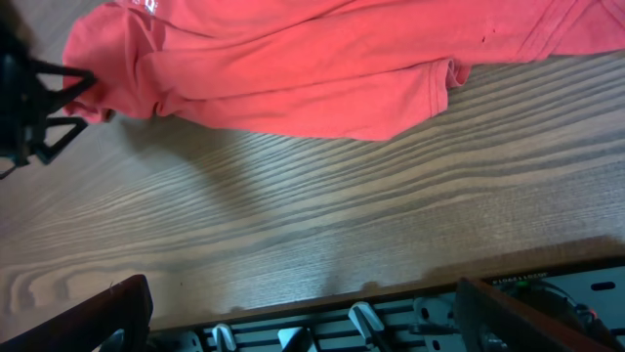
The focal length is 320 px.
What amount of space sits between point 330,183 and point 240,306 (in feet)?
0.723

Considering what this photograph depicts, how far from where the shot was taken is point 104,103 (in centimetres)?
43.4

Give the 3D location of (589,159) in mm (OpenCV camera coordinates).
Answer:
(243, -13, 272)

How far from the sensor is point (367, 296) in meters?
0.365

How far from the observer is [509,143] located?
292 millimetres

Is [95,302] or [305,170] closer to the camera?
[95,302]

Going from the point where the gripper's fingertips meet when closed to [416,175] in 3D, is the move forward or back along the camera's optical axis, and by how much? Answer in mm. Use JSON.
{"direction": "forward", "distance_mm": 232}

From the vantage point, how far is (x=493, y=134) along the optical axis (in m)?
0.296

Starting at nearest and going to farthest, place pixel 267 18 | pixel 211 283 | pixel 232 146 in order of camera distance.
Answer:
pixel 267 18
pixel 232 146
pixel 211 283

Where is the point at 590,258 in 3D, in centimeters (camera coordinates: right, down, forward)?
(25.2, 7.5, 28.2)

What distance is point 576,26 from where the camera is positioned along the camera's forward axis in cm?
25.9

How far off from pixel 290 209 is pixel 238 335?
187 mm

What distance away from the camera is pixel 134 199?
48.2 centimetres

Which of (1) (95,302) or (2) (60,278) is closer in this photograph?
(1) (95,302)

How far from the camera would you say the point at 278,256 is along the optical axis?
401 mm

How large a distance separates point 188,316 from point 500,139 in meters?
0.471

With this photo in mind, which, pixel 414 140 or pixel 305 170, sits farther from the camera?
pixel 305 170

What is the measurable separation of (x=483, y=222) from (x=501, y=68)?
145 mm

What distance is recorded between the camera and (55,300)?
595mm

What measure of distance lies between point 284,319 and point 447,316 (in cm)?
18.9

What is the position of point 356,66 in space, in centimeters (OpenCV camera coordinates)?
(4.9, -11.2, 32.7)

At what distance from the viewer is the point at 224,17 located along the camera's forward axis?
0.378 meters

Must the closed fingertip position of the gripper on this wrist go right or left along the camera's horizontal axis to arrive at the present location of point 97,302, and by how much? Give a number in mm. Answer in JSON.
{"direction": "left", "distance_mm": 49}

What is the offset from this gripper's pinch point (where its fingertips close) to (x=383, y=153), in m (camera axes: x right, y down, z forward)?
(0.078, -0.058, 0.241)

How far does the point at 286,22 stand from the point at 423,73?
16.2cm

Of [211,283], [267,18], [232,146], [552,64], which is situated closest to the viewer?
[552,64]

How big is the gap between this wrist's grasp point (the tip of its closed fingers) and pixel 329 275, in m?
0.298
